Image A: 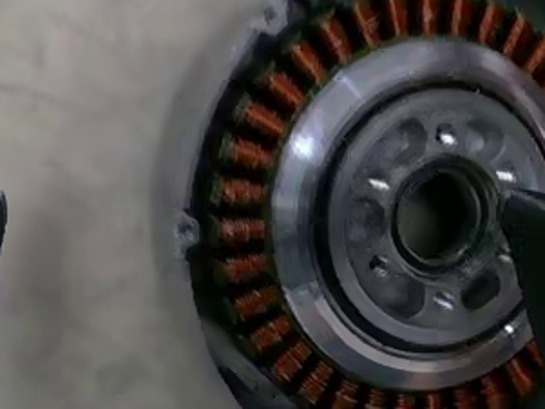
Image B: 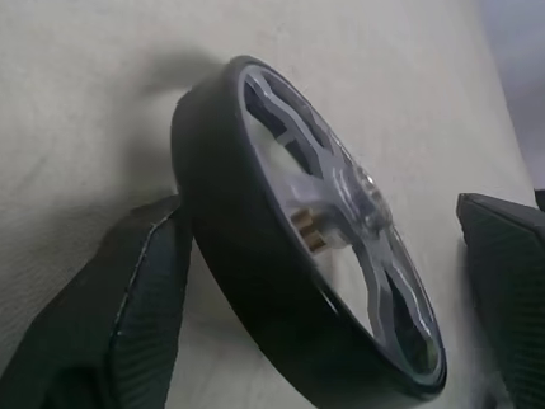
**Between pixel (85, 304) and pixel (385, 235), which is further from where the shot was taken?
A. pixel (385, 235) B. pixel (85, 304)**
A

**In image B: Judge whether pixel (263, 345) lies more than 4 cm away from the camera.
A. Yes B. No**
A

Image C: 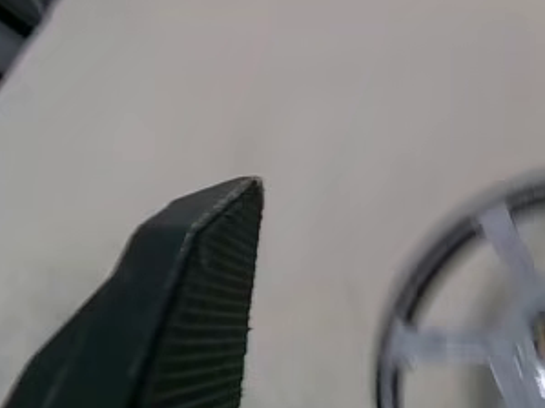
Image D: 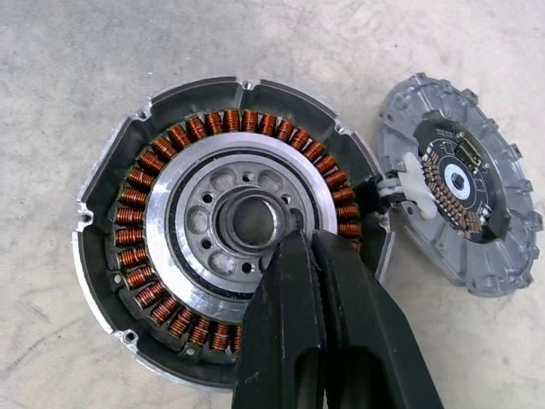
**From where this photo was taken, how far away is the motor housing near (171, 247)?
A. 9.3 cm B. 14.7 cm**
A

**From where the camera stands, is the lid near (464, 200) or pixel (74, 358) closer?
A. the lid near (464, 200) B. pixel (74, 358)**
B

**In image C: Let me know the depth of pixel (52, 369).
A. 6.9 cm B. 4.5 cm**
A

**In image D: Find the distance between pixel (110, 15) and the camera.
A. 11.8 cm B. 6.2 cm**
A

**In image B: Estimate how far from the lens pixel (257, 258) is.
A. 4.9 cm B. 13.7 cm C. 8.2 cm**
C

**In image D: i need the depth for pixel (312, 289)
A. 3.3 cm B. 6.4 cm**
B

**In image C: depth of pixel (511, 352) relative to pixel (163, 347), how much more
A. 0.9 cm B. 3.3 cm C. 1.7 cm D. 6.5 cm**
D

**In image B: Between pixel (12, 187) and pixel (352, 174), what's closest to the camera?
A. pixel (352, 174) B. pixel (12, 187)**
B

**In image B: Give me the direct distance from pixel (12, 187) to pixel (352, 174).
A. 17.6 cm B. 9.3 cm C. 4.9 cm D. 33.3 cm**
B

